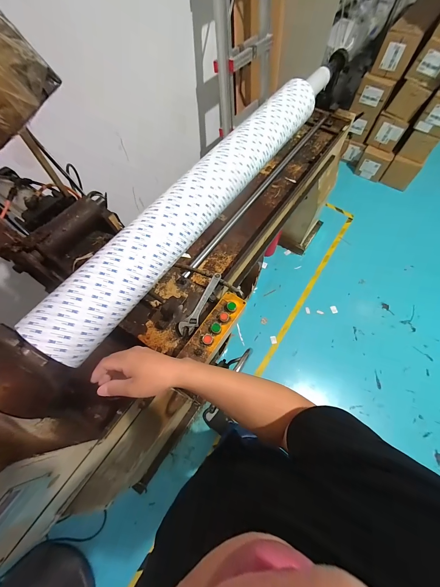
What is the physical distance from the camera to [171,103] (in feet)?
4.760

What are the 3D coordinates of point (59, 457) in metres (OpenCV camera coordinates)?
(-0.313, 0.321, 0.463)

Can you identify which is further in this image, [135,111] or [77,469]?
[135,111]

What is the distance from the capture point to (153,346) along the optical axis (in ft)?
2.311

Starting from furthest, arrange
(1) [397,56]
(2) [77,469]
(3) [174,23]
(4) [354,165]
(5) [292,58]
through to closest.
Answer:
(4) [354,165] > (5) [292,58] > (1) [397,56] > (3) [174,23] > (2) [77,469]

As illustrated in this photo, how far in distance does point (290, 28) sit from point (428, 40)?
90.5 centimetres

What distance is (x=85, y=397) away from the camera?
0.720 meters

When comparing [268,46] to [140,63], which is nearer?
[140,63]

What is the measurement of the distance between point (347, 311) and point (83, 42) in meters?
2.000

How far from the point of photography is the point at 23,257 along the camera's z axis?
56.5 centimetres

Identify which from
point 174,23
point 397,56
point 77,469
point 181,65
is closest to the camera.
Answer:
point 77,469

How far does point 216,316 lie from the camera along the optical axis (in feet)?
2.229

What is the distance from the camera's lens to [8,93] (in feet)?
1.566

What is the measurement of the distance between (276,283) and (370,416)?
3.166 feet

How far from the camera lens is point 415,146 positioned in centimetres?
178.0

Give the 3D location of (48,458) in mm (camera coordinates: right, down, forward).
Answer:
(-310, 298, 428)

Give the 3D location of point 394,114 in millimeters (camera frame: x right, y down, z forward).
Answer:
(1334, -1366, 1810)

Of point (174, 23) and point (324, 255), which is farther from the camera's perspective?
point (324, 255)

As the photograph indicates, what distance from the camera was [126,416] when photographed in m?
0.744

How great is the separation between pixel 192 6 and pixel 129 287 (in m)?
1.630

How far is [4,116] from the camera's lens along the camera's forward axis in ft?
1.592

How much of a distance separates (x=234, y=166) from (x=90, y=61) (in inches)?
39.94

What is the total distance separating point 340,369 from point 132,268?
1.381m
